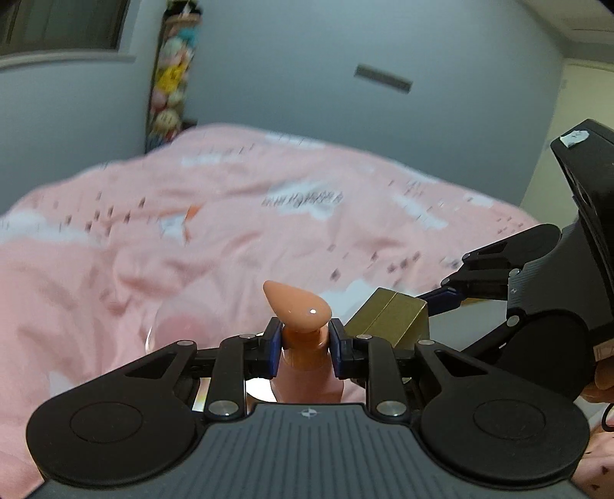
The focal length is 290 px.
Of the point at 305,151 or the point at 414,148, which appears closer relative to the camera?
the point at 305,151

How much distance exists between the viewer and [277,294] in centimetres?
14.2

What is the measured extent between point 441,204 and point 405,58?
4.564 ft

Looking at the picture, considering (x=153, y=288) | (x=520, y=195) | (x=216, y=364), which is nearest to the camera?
(x=216, y=364)

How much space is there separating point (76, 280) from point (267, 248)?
0.252 m

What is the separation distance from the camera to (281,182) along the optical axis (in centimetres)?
63.4

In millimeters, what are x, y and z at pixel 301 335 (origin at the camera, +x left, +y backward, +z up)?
(3, -129, -37)

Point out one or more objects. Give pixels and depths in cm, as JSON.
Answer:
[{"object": "peach pump bottle", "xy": [303, 330], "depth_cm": 12.6}]

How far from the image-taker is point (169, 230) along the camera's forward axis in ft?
1.344

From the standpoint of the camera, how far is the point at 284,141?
111.5cm

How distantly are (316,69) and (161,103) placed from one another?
1.099 metres

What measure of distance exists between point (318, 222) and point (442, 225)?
42.0 centimetres

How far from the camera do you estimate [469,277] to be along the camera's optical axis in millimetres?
166

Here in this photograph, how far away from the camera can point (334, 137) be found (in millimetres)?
1969

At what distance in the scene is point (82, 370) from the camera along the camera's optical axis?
0.169 meters

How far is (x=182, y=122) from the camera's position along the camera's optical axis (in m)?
1.845

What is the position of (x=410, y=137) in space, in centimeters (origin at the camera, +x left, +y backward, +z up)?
(-77.2, -194.6, 89.3)

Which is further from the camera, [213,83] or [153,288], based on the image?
[213,83]
